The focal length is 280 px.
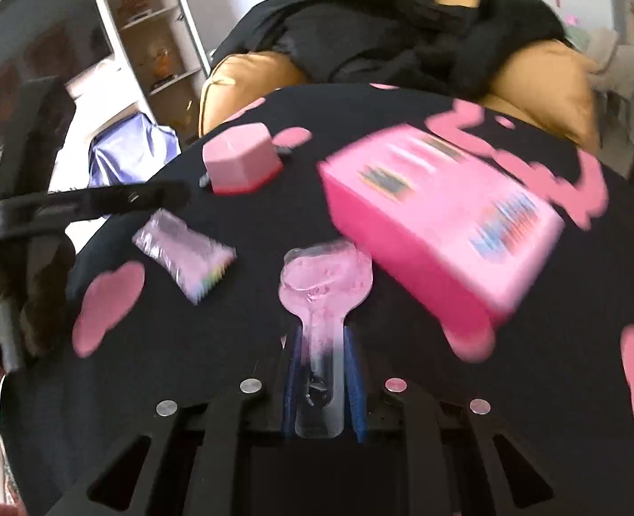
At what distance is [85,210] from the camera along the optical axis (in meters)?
0.108

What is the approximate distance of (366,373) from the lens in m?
0.084

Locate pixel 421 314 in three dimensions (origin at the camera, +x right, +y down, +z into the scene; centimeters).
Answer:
(5.3, 2.8, 13.0)

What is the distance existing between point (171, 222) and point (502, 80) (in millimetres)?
475

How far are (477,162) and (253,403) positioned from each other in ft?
0.478

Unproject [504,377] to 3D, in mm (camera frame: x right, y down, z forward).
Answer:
(90, 56, 101)

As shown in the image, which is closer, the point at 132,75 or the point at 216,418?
the point at 216,418

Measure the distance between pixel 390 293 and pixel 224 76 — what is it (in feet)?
1.693

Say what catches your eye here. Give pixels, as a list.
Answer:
- clear pink spoon-shaped plastic package (325,277)

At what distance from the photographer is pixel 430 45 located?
380 millimetres

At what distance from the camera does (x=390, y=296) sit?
140 millimetres

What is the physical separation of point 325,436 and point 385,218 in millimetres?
98

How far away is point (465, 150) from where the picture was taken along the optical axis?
0.691 ft

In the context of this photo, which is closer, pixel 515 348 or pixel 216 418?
pixel 216 418

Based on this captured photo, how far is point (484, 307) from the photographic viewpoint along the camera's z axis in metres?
0.089

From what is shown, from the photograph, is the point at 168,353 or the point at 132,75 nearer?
the point at 168,353

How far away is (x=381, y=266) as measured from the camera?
0.489 ft

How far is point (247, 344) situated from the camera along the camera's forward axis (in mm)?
136
